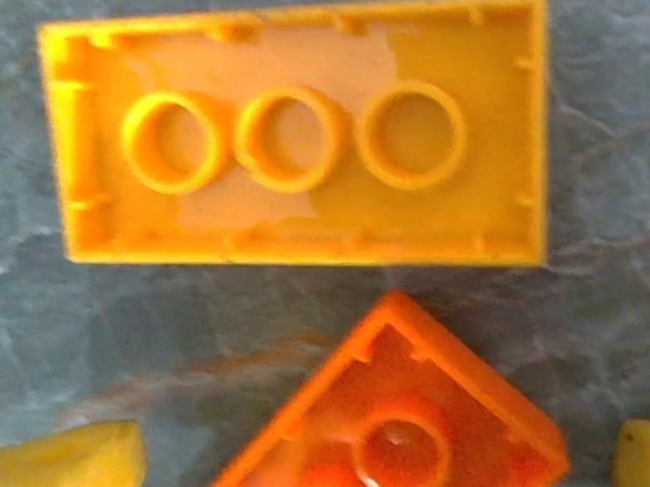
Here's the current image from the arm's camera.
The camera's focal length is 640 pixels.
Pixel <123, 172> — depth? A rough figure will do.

4 inches

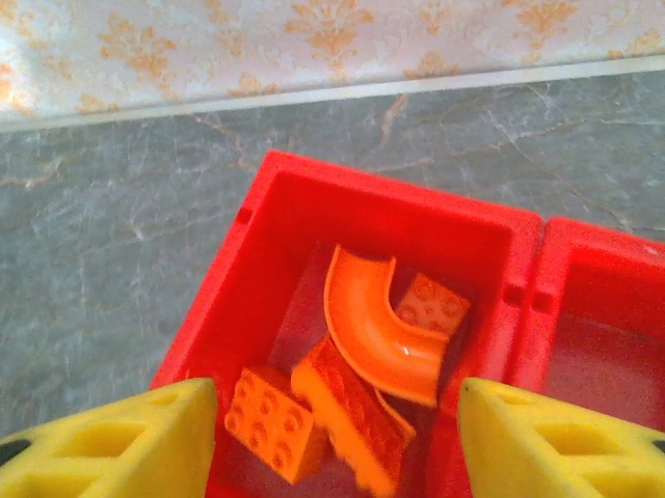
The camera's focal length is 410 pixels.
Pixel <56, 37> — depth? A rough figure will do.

11 inches

